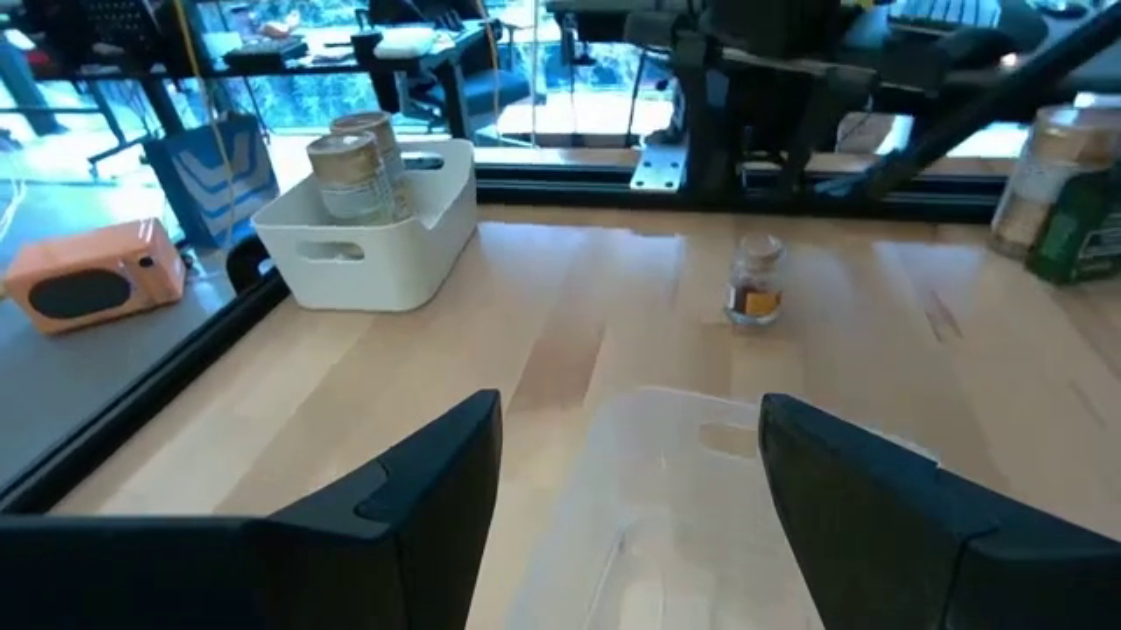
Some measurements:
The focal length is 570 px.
Q: Where would you grab the jar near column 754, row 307, its right or left side, to pull it in toward the middle of the image? Answer in JSON.
A: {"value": "left"}
Q: If an object sitting exactly at the photo's centre swapped places with the jar, which way would the jar move, right or left? Answer in JSON.
A: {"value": "left"}
